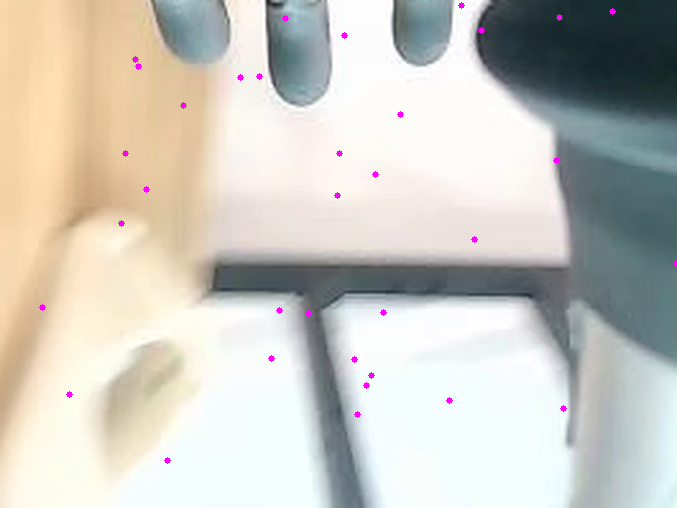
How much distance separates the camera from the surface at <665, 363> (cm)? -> 7.0 centimeters
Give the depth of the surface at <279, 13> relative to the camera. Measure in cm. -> 16.3 centimeters
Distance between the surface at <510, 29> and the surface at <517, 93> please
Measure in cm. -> 0.6 centimeters
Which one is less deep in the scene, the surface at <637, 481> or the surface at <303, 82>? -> The surface at <637, 481>
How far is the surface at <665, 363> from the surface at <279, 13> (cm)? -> 11.9 centimeters
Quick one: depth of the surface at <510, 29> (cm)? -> 6.5 centimeters
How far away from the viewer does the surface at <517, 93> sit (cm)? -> 6.7 centimeters
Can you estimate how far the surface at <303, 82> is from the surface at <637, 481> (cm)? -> 13.0 centimeters
